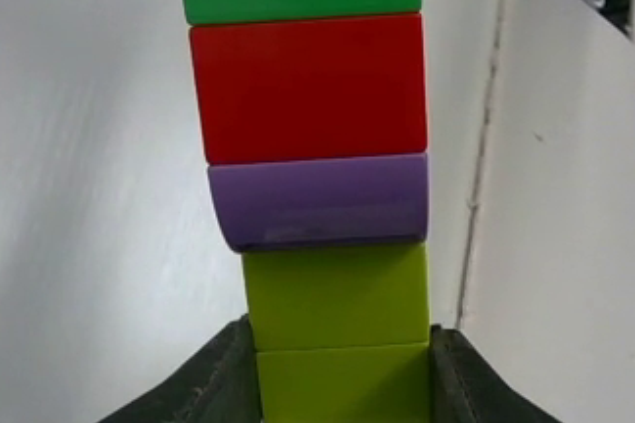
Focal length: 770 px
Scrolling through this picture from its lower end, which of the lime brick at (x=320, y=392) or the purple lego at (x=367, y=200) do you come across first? the lime brick
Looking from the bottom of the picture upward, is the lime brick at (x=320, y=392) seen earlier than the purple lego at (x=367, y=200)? yes
